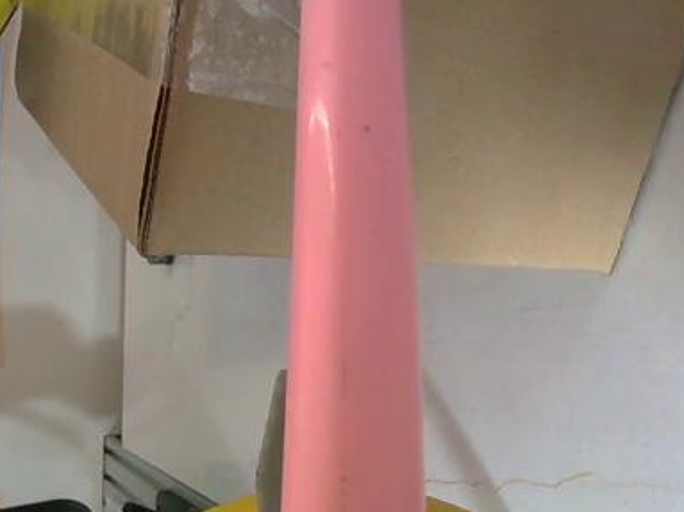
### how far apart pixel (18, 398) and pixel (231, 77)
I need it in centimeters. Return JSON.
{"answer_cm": 70.3}

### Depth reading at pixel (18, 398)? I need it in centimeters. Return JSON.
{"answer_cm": 75.1}

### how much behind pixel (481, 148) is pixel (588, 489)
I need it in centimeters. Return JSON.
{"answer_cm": 4.2}

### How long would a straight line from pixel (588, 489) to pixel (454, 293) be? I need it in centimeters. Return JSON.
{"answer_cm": 10.0}

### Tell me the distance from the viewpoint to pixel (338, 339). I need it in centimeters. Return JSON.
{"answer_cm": 6.3}

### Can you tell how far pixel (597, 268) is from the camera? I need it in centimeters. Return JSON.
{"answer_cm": 24.2}

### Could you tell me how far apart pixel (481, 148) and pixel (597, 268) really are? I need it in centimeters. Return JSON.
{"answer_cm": 7.1}

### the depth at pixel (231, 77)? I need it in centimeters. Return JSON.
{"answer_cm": 16.1}

